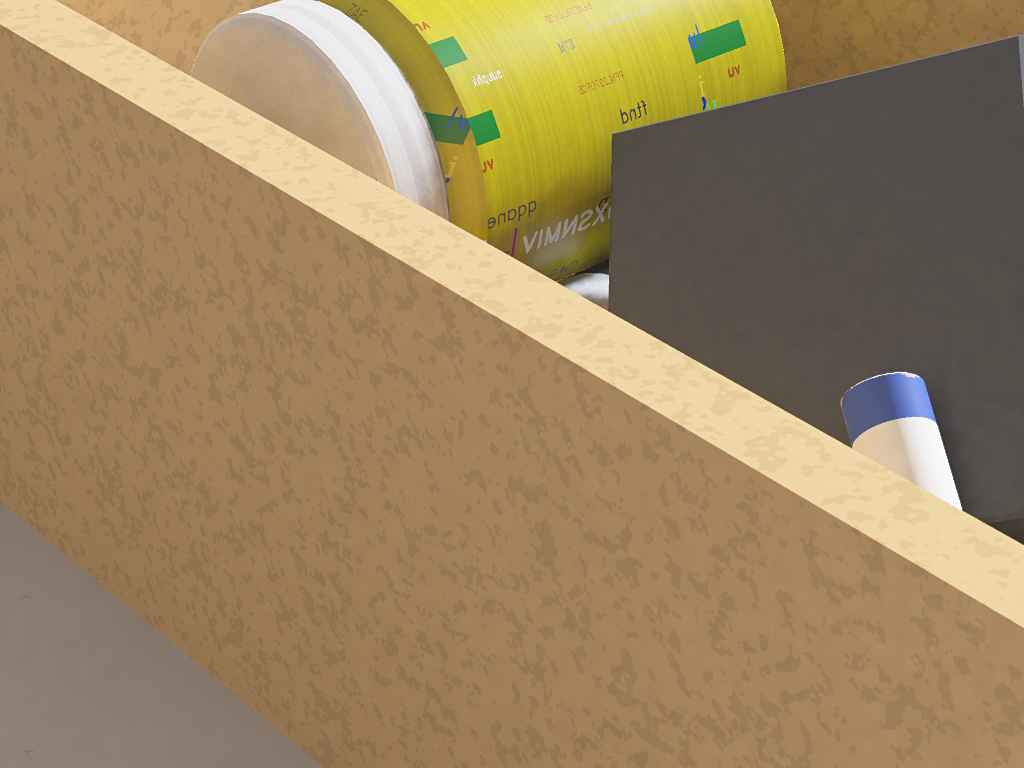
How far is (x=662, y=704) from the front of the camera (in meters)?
0.36

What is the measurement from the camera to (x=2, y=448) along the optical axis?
20.16 inches

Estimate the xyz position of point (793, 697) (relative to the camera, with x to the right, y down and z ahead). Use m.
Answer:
(0.040, 0.044, 0.337)

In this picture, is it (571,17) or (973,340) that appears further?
(571,17)

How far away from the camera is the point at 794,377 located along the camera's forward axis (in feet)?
1.37

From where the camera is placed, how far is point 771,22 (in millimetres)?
488

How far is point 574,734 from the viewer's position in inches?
15.06

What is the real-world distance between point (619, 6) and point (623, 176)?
0.123 ft

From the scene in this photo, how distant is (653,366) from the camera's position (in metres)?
0.35

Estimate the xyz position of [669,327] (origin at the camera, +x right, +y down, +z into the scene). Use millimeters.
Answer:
(28, -10, 433)

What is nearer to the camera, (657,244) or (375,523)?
(375,523)

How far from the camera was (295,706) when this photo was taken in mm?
452

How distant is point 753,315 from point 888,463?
0.05m

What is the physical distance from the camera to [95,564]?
19.57 inches

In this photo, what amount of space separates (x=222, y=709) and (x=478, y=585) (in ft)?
0.32

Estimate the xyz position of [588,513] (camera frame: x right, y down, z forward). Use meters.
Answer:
(0.011, 0.019, 0.358)

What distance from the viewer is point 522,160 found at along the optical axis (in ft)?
1.48

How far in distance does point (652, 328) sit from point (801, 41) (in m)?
0.14

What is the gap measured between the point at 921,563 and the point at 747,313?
0.407ft

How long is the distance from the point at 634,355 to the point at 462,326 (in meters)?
0.03
